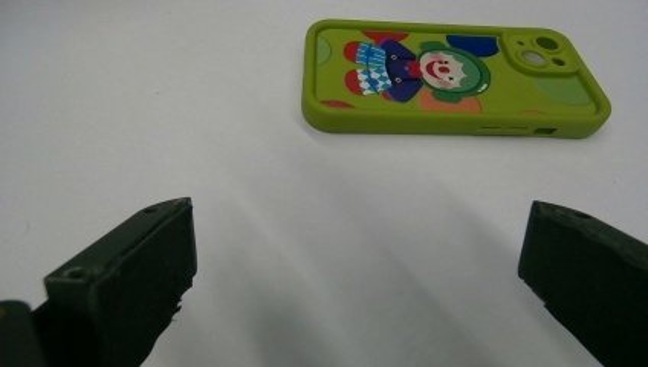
Before I go further, how long is the green case? (in mm) Digits only.
=> 150
Depth estimate for the green case, please. (in mm) Digits only.
=> 169
